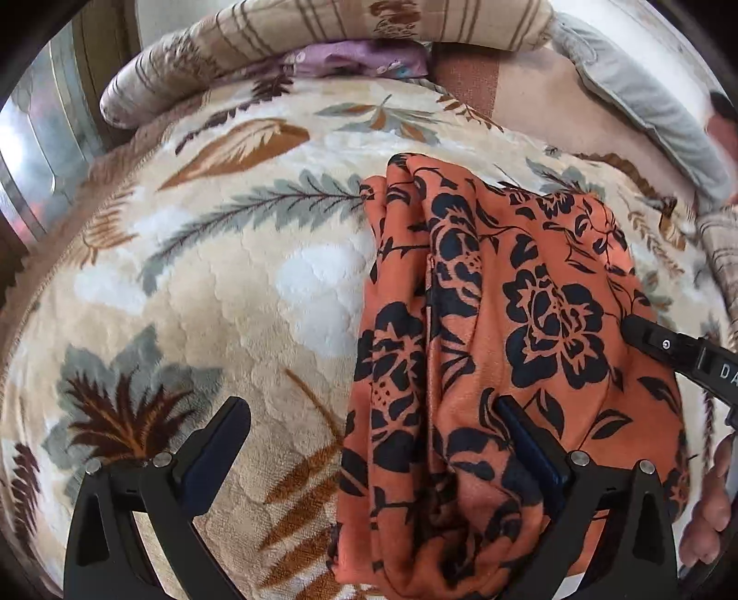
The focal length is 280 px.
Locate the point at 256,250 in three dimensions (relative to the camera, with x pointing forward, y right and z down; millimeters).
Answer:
(175, -75, -45)

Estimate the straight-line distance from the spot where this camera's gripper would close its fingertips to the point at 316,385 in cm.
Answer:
2.6

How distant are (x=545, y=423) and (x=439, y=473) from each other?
52mm

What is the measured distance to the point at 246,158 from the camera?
0.748 ft

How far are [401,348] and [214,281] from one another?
0.127m

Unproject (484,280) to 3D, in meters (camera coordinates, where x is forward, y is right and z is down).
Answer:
(0.108, 0.047, -0.015)

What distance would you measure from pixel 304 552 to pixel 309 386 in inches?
3.29

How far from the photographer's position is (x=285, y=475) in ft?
0.366

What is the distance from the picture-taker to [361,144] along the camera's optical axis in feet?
0.822

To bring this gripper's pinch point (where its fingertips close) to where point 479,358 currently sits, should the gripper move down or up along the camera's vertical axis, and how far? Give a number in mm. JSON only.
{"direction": "up", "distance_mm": 21}

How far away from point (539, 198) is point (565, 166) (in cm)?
26.1

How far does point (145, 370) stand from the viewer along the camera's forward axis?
0.411 feet

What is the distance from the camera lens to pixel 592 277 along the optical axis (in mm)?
132

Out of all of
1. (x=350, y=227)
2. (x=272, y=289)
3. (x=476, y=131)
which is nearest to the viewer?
(x=272, y=289)

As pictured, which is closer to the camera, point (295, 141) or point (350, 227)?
point (350, 227)

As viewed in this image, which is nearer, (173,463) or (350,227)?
(173,463)

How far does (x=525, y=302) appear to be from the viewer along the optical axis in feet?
0.376

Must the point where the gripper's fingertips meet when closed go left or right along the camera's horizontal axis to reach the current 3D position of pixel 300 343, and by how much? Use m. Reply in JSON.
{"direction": "left", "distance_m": 0.036}

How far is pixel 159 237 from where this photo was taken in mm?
179

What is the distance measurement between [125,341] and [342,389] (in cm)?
14.5

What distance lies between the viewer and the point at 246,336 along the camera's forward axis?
0.474 feet

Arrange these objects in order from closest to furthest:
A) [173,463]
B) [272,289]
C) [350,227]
[173,463]
[272,289]
[350,227]

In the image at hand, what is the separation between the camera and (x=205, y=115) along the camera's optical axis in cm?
28.8

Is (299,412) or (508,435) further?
(299,412)

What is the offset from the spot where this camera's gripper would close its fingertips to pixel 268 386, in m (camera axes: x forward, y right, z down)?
(0.002, -0.049, 0.000)

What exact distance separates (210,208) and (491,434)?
0.243m

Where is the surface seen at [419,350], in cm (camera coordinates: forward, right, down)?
(10.6, 1.9, 1.2)
